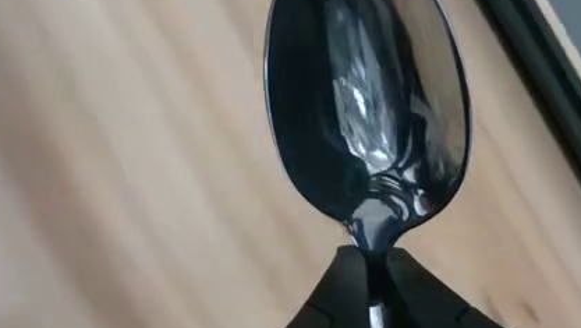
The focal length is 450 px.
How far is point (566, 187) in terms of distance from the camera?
0.243 metres

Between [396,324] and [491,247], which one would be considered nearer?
[396,324]

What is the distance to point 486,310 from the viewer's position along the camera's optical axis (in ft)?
0.767

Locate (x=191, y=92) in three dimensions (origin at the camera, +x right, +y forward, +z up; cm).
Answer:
(-5.3, 25.5, 3.8)

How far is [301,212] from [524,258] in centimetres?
12.7

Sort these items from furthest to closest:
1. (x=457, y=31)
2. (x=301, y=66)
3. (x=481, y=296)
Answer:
1. (x=457, y=31)
2. (x=481, y=296)
3. (x=301, y=66)

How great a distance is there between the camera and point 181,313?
23.7cm

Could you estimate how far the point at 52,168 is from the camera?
0.250 m

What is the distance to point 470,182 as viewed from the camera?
0.245 metres

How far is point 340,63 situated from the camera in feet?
0.357

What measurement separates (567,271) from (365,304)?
0.220 meters

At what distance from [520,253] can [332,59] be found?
19.0 cm

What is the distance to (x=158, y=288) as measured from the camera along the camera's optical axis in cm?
24.0

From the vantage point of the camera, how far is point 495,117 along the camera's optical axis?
250 mm

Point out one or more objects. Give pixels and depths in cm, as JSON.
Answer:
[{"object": "spoon", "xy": [368, 101], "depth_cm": 10.8}]

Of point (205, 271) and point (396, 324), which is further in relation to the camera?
point (205, 271)

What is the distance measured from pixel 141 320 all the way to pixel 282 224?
3.43 inches

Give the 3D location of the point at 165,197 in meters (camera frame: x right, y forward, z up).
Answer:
(-0.065, 0.247, -0.018)
